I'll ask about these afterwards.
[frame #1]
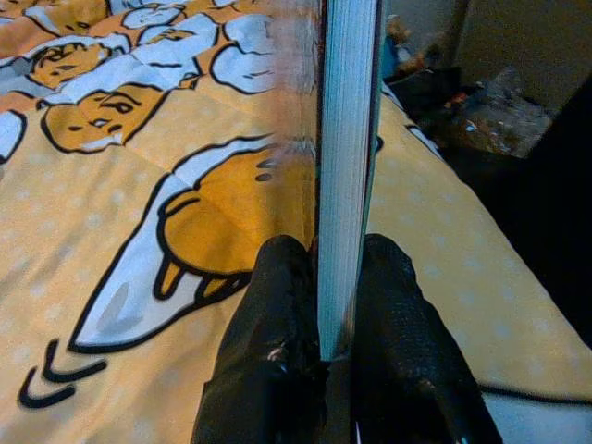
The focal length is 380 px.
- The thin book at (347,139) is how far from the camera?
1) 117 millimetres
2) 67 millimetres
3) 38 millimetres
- 2)
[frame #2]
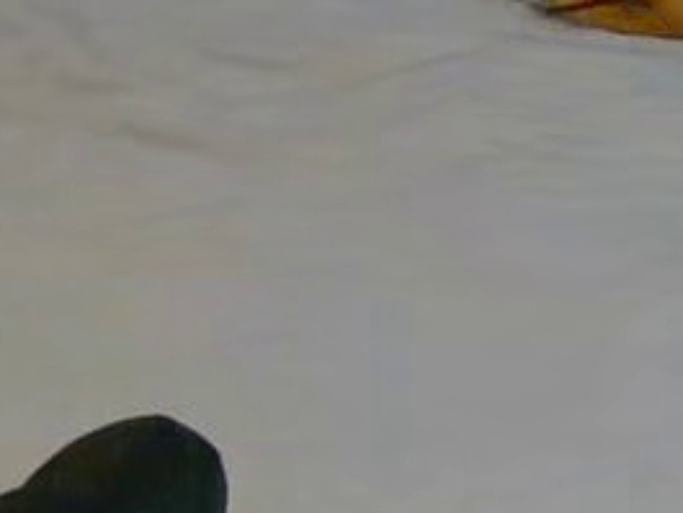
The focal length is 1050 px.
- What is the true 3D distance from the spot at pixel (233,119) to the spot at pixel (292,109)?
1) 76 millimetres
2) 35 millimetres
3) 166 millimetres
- 2)
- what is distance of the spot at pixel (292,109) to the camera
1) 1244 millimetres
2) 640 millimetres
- 2)
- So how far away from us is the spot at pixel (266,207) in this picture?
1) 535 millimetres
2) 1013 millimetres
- 1)
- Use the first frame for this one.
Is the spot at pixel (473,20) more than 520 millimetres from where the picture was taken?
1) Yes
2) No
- 1)
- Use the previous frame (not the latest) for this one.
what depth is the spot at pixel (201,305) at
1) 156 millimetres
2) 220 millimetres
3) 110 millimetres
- 2)
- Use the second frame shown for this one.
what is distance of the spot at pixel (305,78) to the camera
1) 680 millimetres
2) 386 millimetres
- 1)
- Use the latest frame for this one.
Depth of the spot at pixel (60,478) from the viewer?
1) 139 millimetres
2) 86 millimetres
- 2)
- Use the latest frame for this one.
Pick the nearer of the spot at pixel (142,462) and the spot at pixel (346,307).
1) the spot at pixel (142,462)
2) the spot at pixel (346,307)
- 1)
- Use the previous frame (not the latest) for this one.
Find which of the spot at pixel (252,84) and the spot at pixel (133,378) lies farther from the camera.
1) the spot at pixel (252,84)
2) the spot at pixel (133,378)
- 1)
